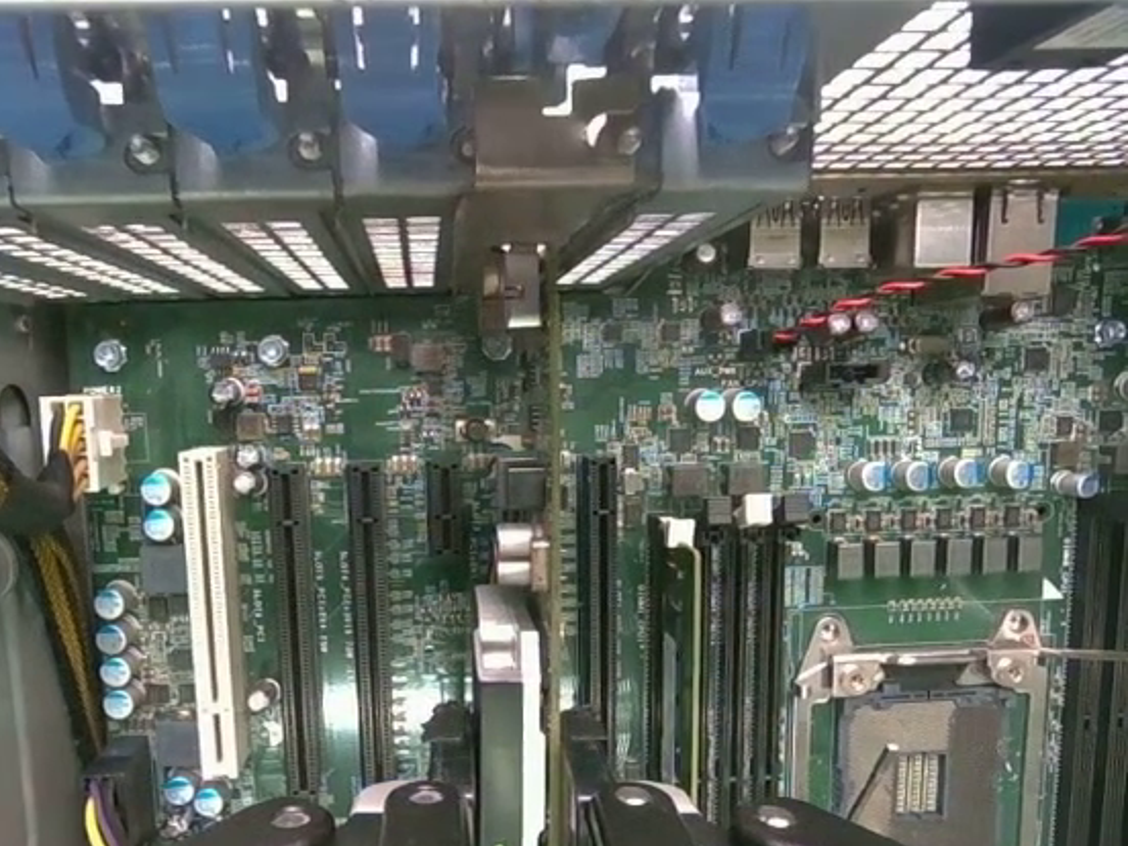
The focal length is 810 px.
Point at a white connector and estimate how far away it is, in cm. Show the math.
Position in the image: (203, 466)
Edge pixels: (205, 447), (223, 778)
Apparent span = sqrt((223 - 205)**2 + (778 - 447)**2) = 331 px
True span ~ 8.6 cm
Depth = focal length * true span / apparent span = 810 * 8.6 / 331 = 21.0 cm
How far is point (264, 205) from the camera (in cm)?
10.8
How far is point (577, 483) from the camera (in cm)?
21.6
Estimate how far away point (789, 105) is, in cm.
9.4
